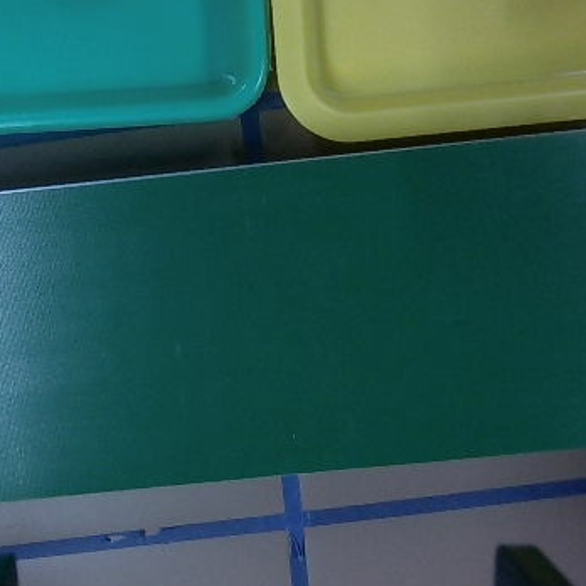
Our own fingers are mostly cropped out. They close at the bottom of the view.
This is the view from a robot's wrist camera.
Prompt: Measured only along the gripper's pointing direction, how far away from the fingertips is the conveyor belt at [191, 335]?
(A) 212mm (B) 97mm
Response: A

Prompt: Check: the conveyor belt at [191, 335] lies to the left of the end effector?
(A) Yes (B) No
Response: A

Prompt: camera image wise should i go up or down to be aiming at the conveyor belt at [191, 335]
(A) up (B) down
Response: A

